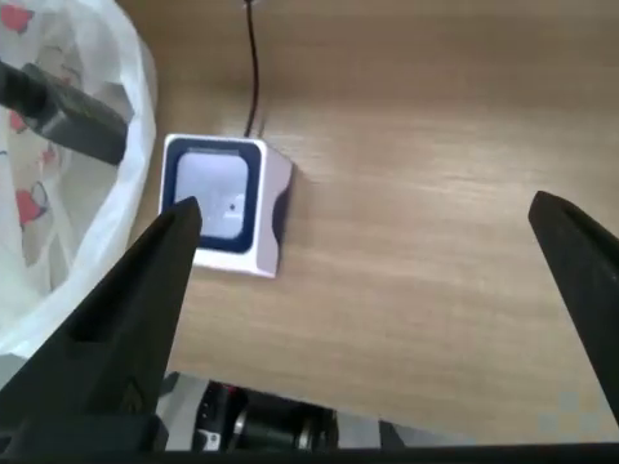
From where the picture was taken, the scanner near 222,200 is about 346 mm away.
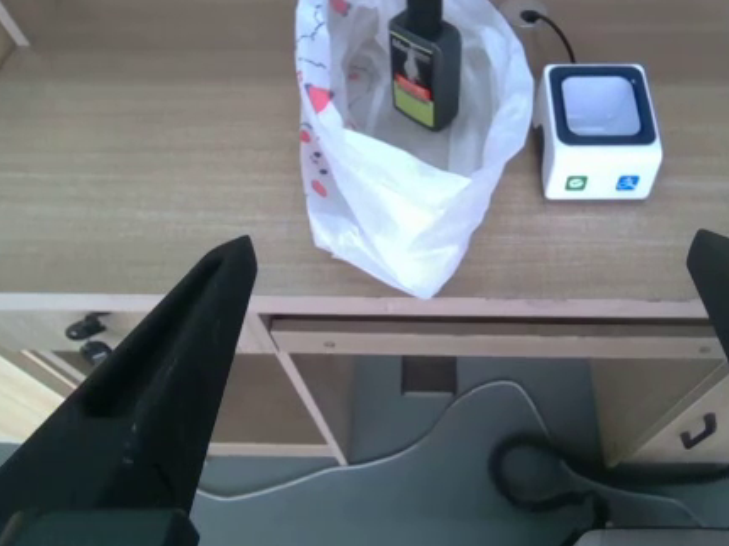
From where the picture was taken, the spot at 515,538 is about 968 mm away.
